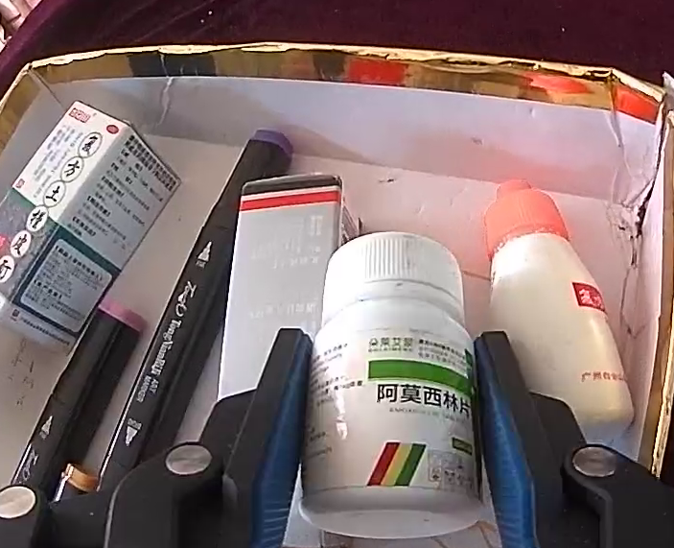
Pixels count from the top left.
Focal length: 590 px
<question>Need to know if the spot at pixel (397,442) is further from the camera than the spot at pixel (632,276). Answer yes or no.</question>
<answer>no</answer>
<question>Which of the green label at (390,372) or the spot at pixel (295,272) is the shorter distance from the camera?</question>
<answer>green label at (390,372)</answer>
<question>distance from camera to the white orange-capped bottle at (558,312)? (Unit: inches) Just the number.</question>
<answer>4.7</answer>
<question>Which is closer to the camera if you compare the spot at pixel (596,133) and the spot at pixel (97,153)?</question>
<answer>spot at pixel (596,133)</answer>
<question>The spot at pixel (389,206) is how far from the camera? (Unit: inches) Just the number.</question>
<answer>6.8</answer>
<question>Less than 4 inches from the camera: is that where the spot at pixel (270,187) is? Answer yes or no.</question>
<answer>no</answer>
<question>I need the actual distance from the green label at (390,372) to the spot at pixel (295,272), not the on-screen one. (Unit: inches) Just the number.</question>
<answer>1.9</answer>
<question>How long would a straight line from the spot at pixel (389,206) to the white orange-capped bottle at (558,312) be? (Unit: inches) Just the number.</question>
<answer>2.7</answer>
